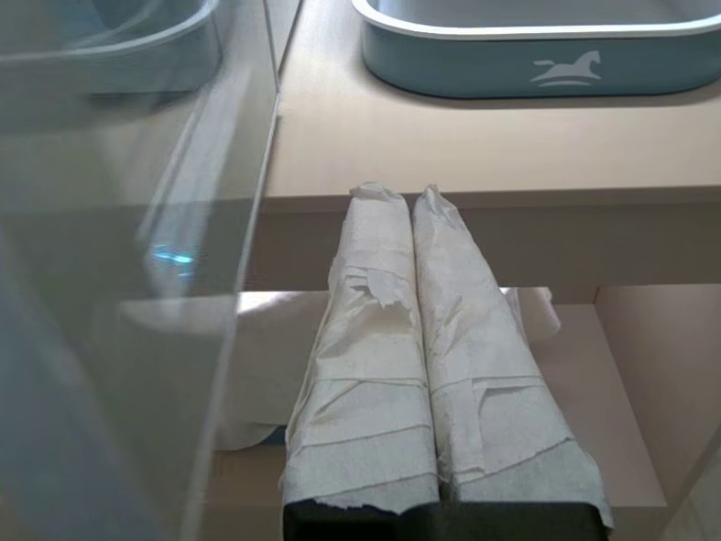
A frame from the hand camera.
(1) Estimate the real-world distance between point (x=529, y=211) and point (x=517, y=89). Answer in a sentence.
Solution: Taking depth into account, point (x=529, y=211) and point (x=517, y=89) are 13.4 centimeters apart.
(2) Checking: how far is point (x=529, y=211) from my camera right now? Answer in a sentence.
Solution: From where the picture was taken, point (x=529, y=211) is about 41.7 centimeters away.
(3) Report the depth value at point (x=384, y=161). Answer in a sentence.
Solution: In this image, the depth of point (x=384, y=161) is roughly 43.9 centimeters.
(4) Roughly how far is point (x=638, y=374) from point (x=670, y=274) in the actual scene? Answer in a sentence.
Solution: distance from point (x=638, y=374) to point (x=670, y=274) is roughly 40.2 centimeters
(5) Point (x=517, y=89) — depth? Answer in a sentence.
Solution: In this image, the depth of point (x=517, y=89) is roughly 49.4 centimeters.
